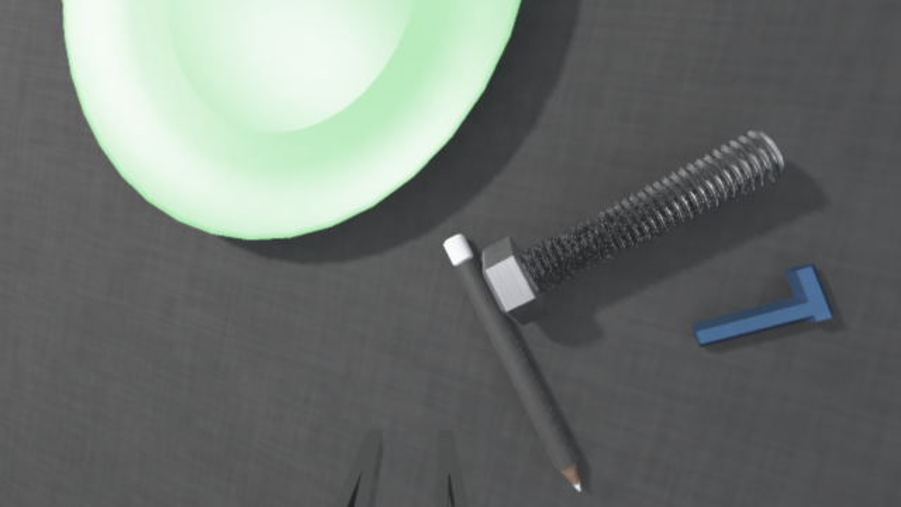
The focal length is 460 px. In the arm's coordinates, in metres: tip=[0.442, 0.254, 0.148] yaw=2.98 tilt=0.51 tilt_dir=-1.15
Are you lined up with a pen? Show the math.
Pen: pixel (513, 359)
Going straight down, the gripper lands at: (495, 348)
Error right in the image ≈ 0.009 m
Error up in the image ≈ -0.004 m
Image right, in the arm's axes = (cos(yaw), sin(yaw)) = (cos(2.98), sin(2.98)) = (-0.987, 0.161)
Image up, in the arm's axes = (-sin(yaw), cos(yaw)) = (-0.161, -0.987)
Move = error right × image right + error up × image up = 0.009 × (-0.987, 0.161) + (-0.004) × (-0.161, -0.987) = (-0.008, 0.005) m
Goal = tip + move = (0.442, 0.254) + (-0.008, 0.005) = (0.434, 0.259) m
Distance to move = √((-0.008)² + 0.005²) = 0.009 m
Lined up (within 0.02 m)? 0.009 < 0.02, so yes
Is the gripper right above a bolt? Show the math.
Bolt: pixel (628, 223)
Going straight down, the gripper lands at: (495, 348)
Error right in the image ≈ 0.054 m
Error up in the image ≈ 0.054 m
Image right, in the arm's axes = (cos(yaw), sin(yaw)) = (cos(2.98), sin(2.98)) = (-0.987, 0.161)
Image up, in the arm's axes = (-sin(yaw), cos(yaw)) = (-0.161, -0.987)
Move = error right × image right + error up × image up = 0.054 × (-0.987, 0.161) + 0.054 × (-0.161, -0.987) = (-0.062, -0.045) m
Goal = tip + move = (0.442, 0.254) + (-0.062, -0.045) = (0.380, 0.209) m
Distance to move = √((-0.062)² + (-0.045)²) = 0.077 m
Lined up (within 0.02 m)? 0.077 ≥ 0.02, so no
